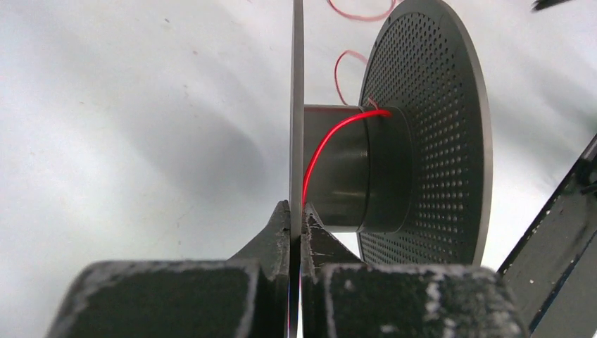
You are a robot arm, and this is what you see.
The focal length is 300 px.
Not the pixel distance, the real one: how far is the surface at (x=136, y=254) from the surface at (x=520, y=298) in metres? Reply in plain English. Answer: A straight line from the surface at (x=136, y=254) to the surface at (x=520, y=298) would be 0.441 m long.
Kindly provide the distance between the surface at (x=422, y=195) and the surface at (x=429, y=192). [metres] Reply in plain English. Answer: Between the surface at (x=422, y=195) and the surface at (x=429, y=192), the distance is 0.006 m.
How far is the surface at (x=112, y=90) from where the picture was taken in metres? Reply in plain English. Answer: The surface at (x=112, y=90) lies at roughly 0.361 m from the camera.
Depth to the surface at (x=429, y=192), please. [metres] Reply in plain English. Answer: The distance between the lens and the surface at (x=429, y=192) is 0.134 m.
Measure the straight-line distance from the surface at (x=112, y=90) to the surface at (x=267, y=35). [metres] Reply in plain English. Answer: Measured point to point, the surface at (x=112, y=90) and the surface at (x=267, y=35) are 0.202 m apart.
